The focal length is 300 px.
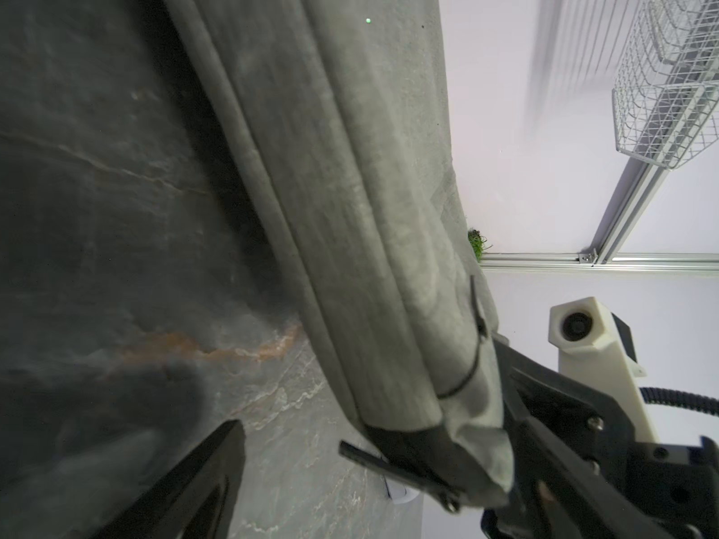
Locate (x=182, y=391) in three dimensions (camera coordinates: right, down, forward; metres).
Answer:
(-0.055, 0.036, 0.098)

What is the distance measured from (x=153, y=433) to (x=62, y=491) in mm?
20

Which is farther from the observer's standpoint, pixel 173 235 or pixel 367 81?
pixel 173 235

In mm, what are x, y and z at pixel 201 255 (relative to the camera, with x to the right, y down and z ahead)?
(-52, -4, 103)

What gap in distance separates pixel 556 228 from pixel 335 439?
73.0 centimetres

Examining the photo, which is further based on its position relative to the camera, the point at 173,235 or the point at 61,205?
the point at 173,235

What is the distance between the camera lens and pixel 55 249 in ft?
0.226

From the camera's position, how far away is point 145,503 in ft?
0.214

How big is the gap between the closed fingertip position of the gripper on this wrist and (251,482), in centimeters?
6.8

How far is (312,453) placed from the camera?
0.576ft

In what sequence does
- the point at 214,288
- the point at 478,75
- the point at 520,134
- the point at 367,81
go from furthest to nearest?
the point at 520,134 > the point at 478,75 > the point at 214,288 > the point at 367,81

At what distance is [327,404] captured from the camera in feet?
0.631

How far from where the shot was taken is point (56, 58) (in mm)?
68

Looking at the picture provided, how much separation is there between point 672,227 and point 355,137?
87.6cm

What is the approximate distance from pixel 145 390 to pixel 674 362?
92.5cm

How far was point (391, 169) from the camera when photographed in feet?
0.230

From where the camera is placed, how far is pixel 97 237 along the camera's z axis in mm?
76

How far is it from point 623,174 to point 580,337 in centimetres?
57.6

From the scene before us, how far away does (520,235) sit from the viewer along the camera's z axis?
0.748 m

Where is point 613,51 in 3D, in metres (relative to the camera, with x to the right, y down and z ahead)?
(0.358, -0.288, 0.405)

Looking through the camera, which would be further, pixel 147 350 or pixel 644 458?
pixel 644 458

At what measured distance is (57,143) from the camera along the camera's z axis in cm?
6.8

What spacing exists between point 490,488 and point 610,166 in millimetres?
670

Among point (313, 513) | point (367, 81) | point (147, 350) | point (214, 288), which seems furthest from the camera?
point (313, 513)

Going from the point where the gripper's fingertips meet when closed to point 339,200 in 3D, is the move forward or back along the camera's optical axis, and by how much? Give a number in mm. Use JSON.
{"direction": "back", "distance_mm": 25}

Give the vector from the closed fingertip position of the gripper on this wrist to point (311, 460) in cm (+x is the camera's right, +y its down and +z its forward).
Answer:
(-3.1, 5.2, 7.9)

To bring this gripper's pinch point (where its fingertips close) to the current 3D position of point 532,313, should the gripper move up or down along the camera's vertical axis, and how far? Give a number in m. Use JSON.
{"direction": "down", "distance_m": 0.055}
